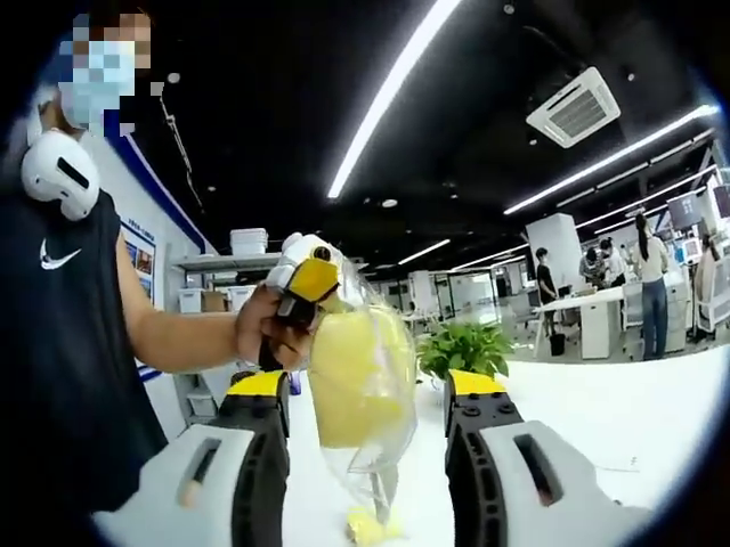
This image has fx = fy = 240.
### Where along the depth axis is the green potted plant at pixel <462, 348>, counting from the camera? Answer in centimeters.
Approx. 69.7 cm

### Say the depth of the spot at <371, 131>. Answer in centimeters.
Approx. 182.8 cm

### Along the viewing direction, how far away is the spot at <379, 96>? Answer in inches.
Approx. 56.8 in

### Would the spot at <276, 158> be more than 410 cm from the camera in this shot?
Nope

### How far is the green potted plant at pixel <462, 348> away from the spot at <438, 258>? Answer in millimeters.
Approx. 5261 mm

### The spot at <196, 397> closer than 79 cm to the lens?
Nope

